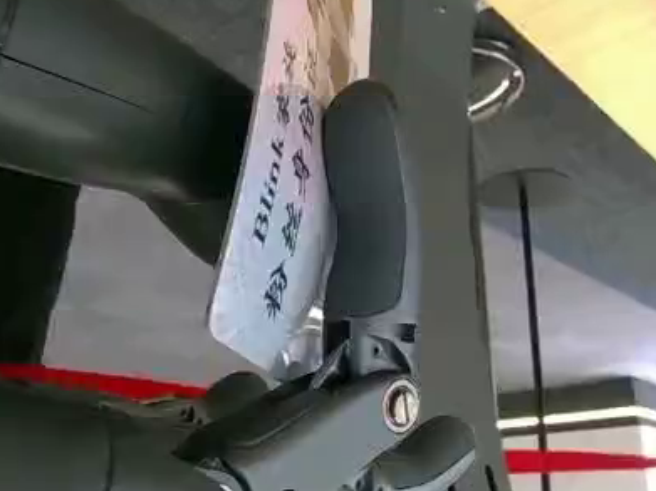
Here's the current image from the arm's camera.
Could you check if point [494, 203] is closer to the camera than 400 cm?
yep
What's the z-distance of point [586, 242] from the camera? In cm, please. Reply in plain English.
From where the picture was taken, point [586, 242] is about 272.1 cm away.
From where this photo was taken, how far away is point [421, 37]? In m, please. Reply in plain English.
In this image, the depth of point [421, 37] is roughly 1.326 m.
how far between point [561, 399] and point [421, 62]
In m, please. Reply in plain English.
The direct distance between point [561, 399] and point [421, 62] works out to 4.408 m.
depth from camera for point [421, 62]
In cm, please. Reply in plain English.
From where the picture was taken, point [421, 62] is about 131.3 cm away.
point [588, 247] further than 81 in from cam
yep
